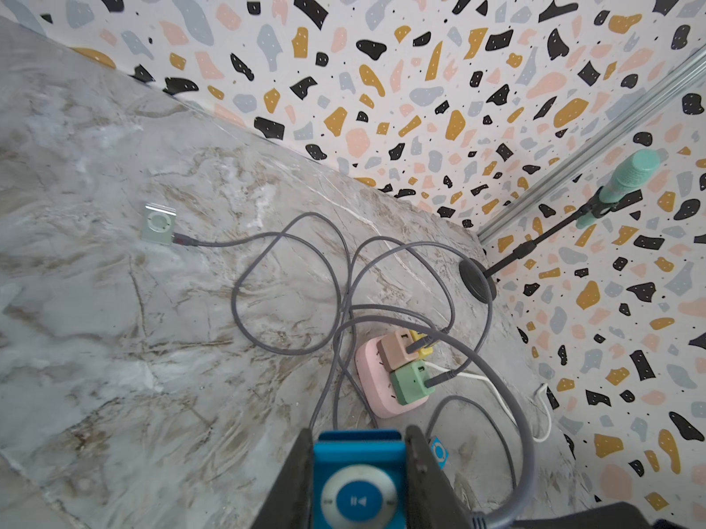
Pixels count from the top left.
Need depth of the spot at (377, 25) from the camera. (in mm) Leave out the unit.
483
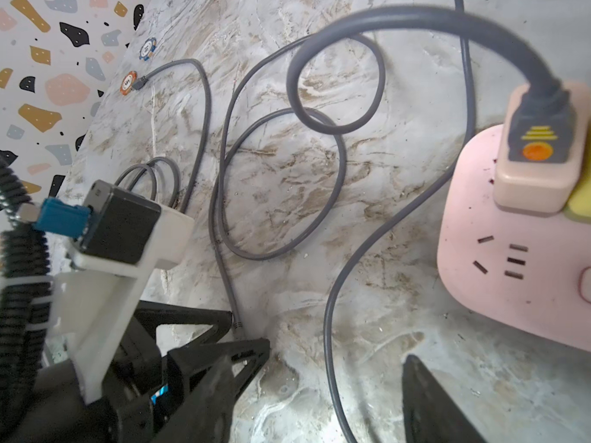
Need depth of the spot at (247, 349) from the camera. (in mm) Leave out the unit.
199
